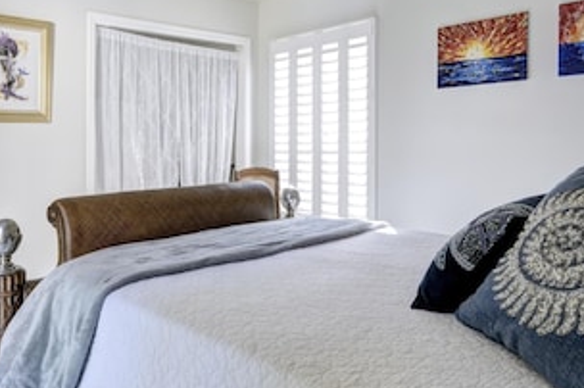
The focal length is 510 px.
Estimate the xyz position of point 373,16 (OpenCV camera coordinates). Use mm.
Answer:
(543, -1282, 3731)

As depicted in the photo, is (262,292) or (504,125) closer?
(262,292)

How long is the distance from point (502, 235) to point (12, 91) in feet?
9.15

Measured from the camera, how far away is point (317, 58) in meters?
4.06

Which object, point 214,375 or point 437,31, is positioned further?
point 437,31

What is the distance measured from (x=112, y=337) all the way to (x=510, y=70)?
2.81m

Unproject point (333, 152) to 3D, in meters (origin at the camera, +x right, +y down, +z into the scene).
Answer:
(0.27, -0.34, 4.06)

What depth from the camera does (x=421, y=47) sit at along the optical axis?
356 cm

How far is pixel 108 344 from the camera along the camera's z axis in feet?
4.29

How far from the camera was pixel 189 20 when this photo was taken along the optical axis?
3933 mm

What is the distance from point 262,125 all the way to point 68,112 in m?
1.83

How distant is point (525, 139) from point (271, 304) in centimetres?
242

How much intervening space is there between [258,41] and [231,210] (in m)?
2.63

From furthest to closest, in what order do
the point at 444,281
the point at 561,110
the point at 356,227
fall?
the point at 561,110 → the point at 356,227 → the point at 444,281

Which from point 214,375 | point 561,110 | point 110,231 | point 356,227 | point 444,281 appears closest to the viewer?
point 214,375

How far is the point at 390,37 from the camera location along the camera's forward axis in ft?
12.0

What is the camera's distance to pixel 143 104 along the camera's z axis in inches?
149

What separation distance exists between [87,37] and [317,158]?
200 centimetres

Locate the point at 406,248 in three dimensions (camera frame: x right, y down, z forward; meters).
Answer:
(0.39, 0.19, 2.06)

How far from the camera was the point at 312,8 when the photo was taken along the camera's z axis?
408 centimetres

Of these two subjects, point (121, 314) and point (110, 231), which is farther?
point (110, 231)

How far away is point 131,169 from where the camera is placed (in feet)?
12.3

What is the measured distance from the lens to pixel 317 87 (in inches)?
161
